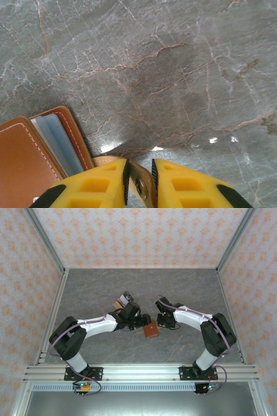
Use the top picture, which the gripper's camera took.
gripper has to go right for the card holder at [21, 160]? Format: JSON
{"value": false}

